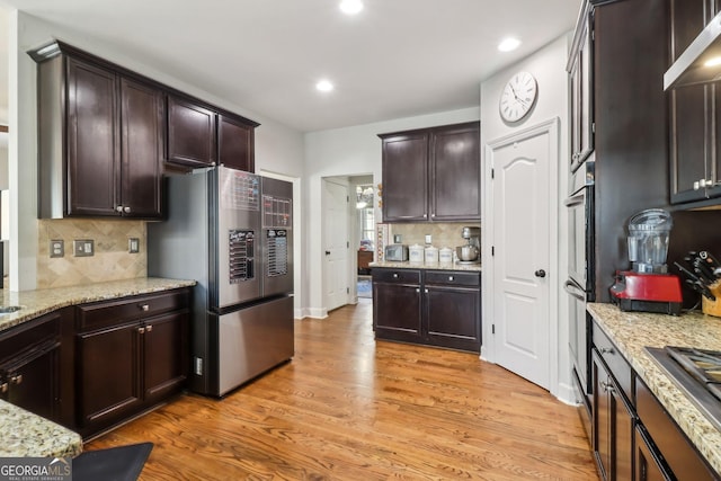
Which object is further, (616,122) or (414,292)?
(414,292)

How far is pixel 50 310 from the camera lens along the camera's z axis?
6.08ft

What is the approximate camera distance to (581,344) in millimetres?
1979

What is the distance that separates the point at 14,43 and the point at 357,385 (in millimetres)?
3355

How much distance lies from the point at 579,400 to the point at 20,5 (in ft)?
14.6

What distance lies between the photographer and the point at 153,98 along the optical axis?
275cm

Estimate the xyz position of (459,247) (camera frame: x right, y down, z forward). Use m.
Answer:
(1.18, 0.08, 4.25)

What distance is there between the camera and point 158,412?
249 cm

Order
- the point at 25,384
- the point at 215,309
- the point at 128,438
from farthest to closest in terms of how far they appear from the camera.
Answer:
the point at 215,309
the point at 128,438
the point at 25,384

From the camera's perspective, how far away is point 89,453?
776 millimetres

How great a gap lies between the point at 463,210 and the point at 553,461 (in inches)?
98.5

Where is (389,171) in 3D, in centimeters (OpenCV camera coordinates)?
(35, -83, 428)

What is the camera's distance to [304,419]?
2381 mm

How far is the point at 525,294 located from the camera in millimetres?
3008

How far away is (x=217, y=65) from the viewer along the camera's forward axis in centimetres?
312

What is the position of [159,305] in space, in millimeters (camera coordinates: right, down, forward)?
(-1419, 461, 2504)

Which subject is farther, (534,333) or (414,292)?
(414,292)

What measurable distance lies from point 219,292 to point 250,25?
6.33 ft

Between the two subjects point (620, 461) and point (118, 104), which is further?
point (118, 104)

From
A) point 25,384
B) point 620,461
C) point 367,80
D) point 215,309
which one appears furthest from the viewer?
point 367,80

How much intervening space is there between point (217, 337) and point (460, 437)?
1.81m

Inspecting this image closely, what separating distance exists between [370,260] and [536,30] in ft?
24.2

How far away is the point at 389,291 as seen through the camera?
4.04m
